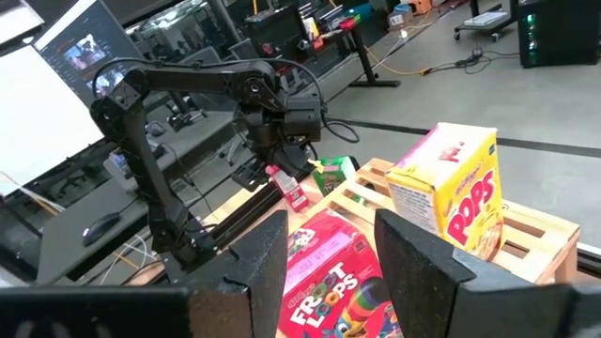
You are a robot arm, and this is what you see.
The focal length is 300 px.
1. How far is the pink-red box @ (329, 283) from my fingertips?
Straight-line range from the fingertips to the pink-red box @ (329, 283): 3.5 inches.
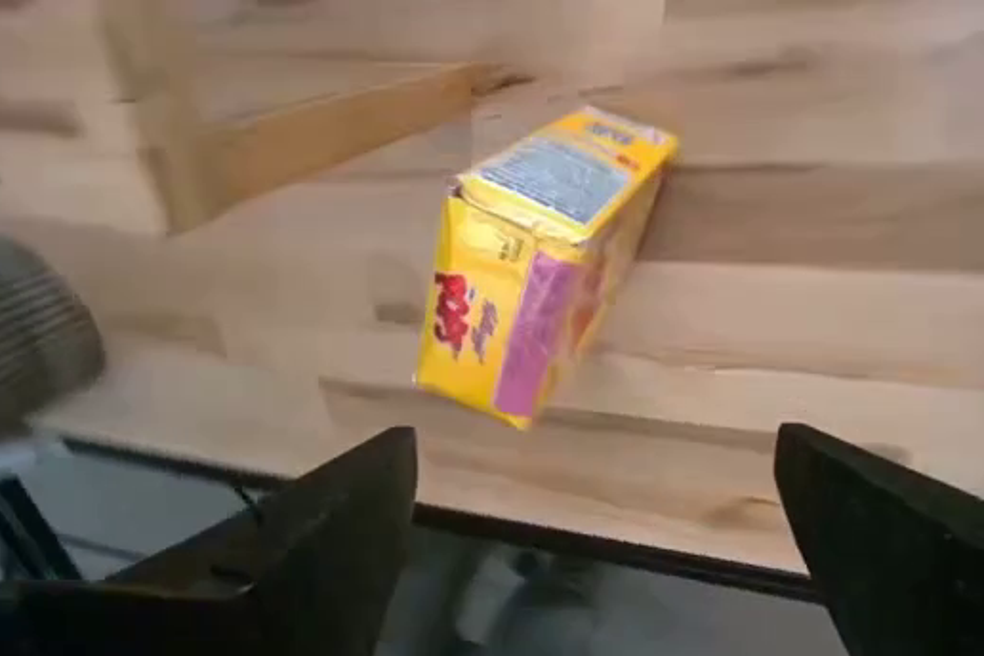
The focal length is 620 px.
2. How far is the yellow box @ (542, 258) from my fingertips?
Straight-line range from the fingertips to the yellow box @ (542, 258): 2.7 inches.
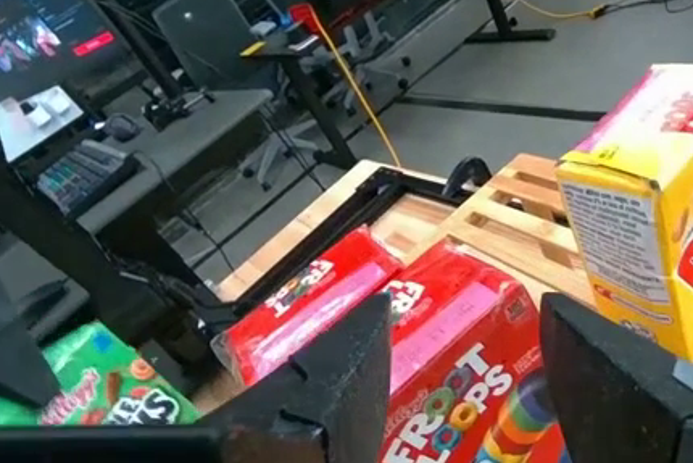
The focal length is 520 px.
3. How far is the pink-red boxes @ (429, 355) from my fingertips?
Straight-line range from the fingertips to the pink-red boxes @ (429, 355): 1.8 inches.
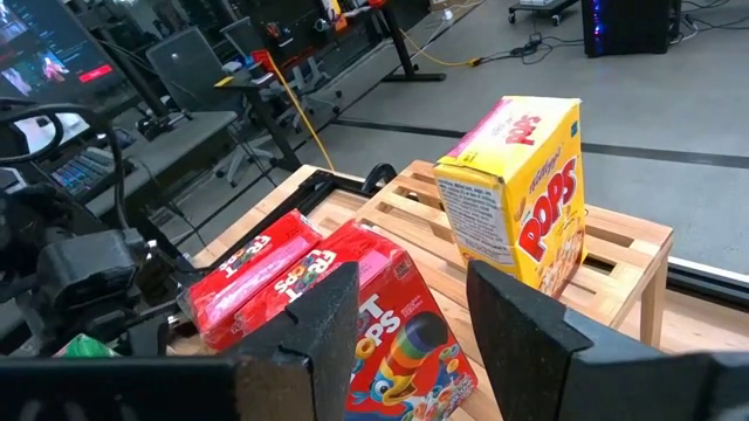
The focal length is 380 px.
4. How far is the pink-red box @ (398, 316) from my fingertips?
Straight-line range from the fingertips to the pink-red box @ (398, 316): 2.5 inches.
